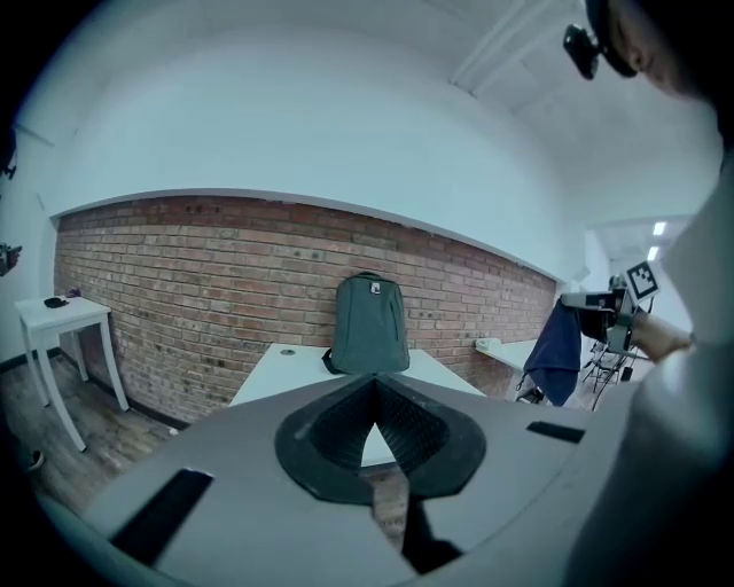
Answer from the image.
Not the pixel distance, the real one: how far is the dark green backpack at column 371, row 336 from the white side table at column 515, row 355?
Around 101.2cm.
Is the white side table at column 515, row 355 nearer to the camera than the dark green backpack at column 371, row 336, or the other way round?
The dark green backpack.
